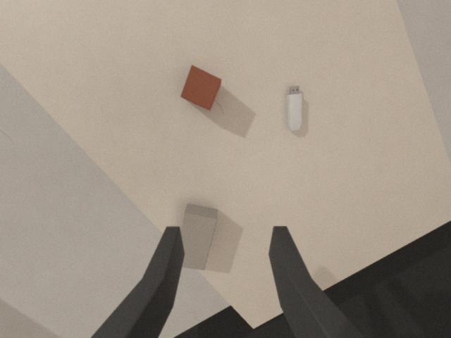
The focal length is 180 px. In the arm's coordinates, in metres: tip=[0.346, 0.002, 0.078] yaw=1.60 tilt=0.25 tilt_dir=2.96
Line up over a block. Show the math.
Block: pixel (197, 234)
Where the gripper would land: (221, 178)
Error right in the image ≈ -0.025 m
Error up in the image ≈ -0.051 m
Image right, in the arm's axes = (cos(yaw), sin(yaw)) = (cos(1.60), sin(1.60)) = (-0.029, 1.000)
Image up, in the arm's axes = (-sin(yaw), cos(yaw)) = (-1.000, -0.029)
Move = error right * image right + error up * image up = -0.025 * (-0.029, 1.000) + (-0.051) * (-1.000, -0.029) = (0.052, -0.024) m
Target = tip + move = (0.346, 0.002) + (0.052, -0.024) = (0.398, -0.022) m
Distance to move = sqrt(0.052^2 + (-0.024)^2) = 0.057 m
Lined up already (within 0.02 m)? 0.057 >= 0.02, so no
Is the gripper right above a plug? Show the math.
Plug: pixel (294, 108)
Where the gripper would land: (221, 178)
Error right in the image ≈ 0.067 m
Error up in the image ≈ 0.068 m
Image right, in the arm's axes = (cos(yaw), sin(yaw)) = (cos(1.60), sin(1.60)) = (-0.029, 1.000)
Image up, in the arm's axes = (-sin(yaw), cos(yaw)) = (-1.000, -0.029)
Move = error right * image right + error up * image up = 0.067 * (-0.029, 1.000) + 0.068 * (-1.000, -0.029) = (-0.070, 0.065) m
Target = tip + move = (0.346, 0.002) + (-0.070, 0.065) = (0.276, 0.067) m
Distance to move = sqrt((-0.070)^2 + 0.065^2) = 0.096 m
Lined up (within 0.02 m)? 0.096 >= 0.02, so no
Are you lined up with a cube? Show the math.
Cube: pixel (201, 88)
Where the gripper would land: (221, 178)
Error right in the image ≈ -0.016 m
Error up in the image ≈ 0.082 m
Image right, in the arm's axes = (cos(yaw), sin(yaw)) = (cos(1.60), sin(1.60)) = (-0.029, 1.000)
Image up, in the arm's axes = (-sin(yaw), cos(yaw)) = (-1.000, -0.029)
Move = error right * image right + error up * image up = -0.016 * (-0.029, 1.000) + 0.082 * (-1.000, -0.029) = (-0.082, -0.018) m
Target = tip + move = (0.346, 0.002) + (-0.082, -0.018) = (0.264, -0.016) m
Distance to move = sqrt((-0.082)^2 + (-0.018)^2) = 0.084 m
Lined up (within 0.02 m)? 0.084 >= 0.02, so no
